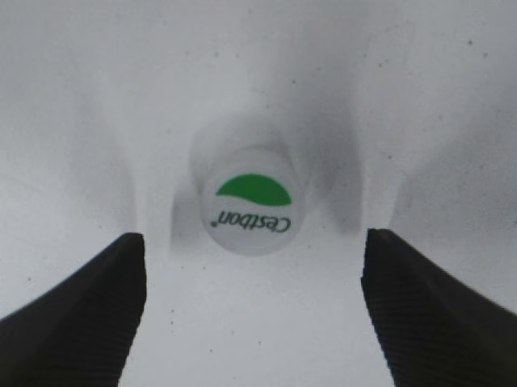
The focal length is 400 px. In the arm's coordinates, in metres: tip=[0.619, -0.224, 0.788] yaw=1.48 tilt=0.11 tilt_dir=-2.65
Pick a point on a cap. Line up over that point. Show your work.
Cap: at (251, 212)
Spot straight below the gripper: (257, 251)
Error right in the picture ≈ -0.002 m
Error up in the picture ≈ 0.019 m
Picture right, in the arm's axes = (cos(yaw), sin(yaw)) = (cos(1.48), sin(1.48)) = (0.091, 0.996)
Picture up, in the arm's axes = (-sin(yaw), cos(yaw)) = (-0.996, 0.091)
Move = error right × picture right + error up × picture up = -0.002 × (0.091, 0.996) + 0.019 × (-0.996, 0.091) = (-0.019, 0.000) m
Goal = tip + move = (0.619, -0.224) + (-0.019, 0.000) = (0.600, -0.224) m
Distance to move = √((-0.019)² + 0.000²) = 0.019 m
Lined up to begin with (within 0.02 m)? 0.019 < 0.02, so yes
